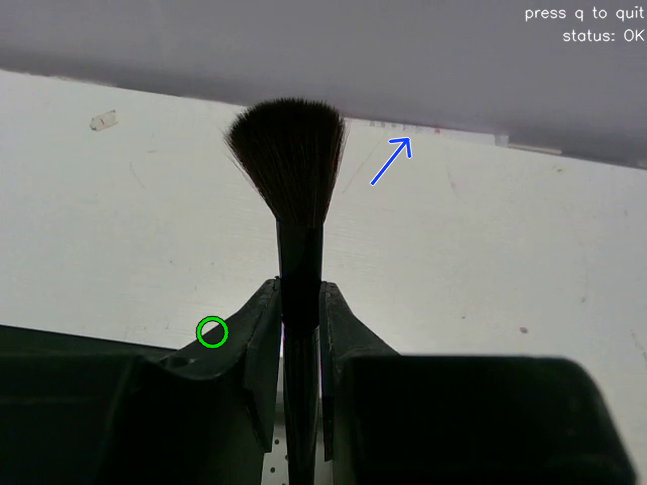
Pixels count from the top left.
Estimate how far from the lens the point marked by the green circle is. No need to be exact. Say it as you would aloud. Ninety-six millimetres
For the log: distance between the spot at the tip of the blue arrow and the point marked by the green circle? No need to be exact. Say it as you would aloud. Three hundred ninety-nine millimetres
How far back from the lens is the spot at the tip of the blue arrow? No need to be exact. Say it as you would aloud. Four hundred forty-six millimetres
